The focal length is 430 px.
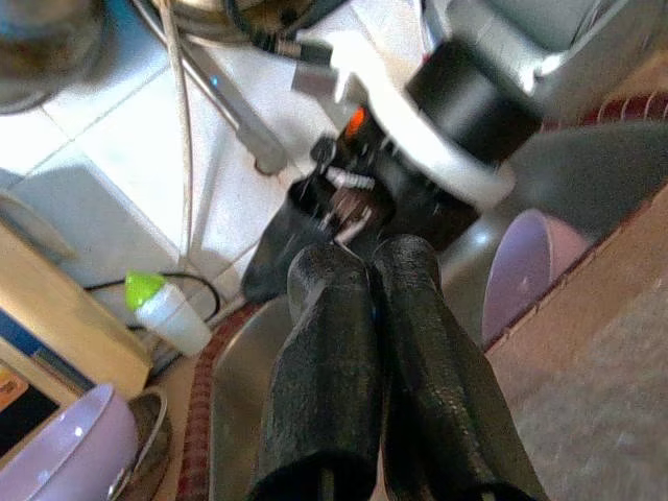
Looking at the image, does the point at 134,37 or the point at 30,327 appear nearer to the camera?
the point at 30,327

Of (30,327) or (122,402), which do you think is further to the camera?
(30,327)

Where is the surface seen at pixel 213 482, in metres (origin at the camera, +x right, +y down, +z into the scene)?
(-0.084, 0.156, 0.281)

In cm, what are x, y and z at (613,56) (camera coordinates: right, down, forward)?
(8.9, -6.3, 13.5)

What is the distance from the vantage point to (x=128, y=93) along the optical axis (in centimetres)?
50.0

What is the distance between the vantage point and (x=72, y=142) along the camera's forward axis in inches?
19.40

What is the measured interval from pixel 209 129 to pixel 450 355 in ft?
1.725

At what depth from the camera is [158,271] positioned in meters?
0.537

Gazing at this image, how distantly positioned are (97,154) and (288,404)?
0.543 meters

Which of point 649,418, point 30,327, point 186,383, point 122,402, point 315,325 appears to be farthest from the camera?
point 186,383

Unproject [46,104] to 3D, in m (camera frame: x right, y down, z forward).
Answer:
(-0.336, -0.169, 0.482)

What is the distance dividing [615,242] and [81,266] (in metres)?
0.545

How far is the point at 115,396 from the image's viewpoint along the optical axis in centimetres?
31.3

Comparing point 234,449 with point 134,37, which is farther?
point 134,37

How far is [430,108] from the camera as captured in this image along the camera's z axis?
14.4 centimetres

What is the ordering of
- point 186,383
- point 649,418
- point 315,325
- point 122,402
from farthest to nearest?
point 186,383 → point 122,402 → point 649,418 → point 315,325

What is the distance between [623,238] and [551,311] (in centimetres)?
4.8

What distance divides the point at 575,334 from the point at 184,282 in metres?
0.477

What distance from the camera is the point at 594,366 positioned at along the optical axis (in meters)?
0.147

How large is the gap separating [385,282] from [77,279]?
539 mm

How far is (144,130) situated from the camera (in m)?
0.510

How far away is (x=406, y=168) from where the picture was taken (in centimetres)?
15.2

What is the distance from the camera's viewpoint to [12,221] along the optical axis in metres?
0.469
